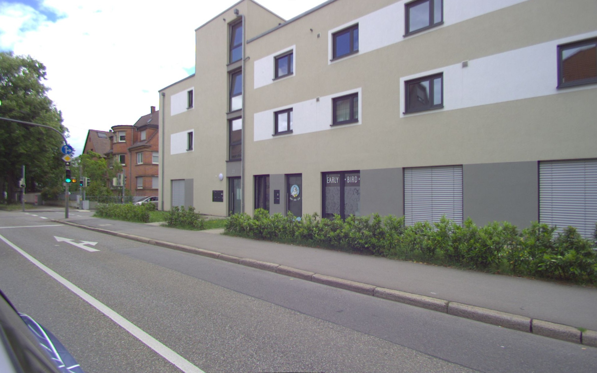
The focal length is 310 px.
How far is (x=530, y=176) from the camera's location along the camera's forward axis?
356 inches

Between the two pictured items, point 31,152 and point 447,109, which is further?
point 31,152

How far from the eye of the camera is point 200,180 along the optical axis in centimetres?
2058

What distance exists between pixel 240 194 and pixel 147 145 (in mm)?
22926

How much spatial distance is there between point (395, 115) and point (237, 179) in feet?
32.9

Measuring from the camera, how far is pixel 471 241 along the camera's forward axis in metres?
5.90

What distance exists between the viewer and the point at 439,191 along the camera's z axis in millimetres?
10808

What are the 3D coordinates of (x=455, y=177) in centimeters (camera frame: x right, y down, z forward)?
(546, -25, 1047)

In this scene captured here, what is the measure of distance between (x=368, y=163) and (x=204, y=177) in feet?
38.9

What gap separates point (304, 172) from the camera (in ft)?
48.1

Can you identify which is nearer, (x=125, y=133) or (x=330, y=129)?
(x=330, y=129)

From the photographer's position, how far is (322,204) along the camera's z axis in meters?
14.1

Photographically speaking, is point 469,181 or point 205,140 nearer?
point 469,181

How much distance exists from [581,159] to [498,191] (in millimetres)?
2068

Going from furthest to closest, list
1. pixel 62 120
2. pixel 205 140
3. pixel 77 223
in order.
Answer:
1. pixel 62 120
2. pixel 205 140
3. pixel 77 223

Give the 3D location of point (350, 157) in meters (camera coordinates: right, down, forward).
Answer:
(2.37, -1.16, 13.06)

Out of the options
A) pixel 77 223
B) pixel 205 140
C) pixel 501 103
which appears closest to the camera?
pixel 501 103

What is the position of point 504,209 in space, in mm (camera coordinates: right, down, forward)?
(6403, 728, 9441)

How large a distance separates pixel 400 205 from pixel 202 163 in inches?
538

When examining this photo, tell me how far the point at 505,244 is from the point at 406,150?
253 inches

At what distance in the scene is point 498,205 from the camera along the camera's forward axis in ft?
31.4

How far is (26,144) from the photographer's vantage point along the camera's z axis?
35.0m

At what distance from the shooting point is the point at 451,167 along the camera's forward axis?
1057 cm
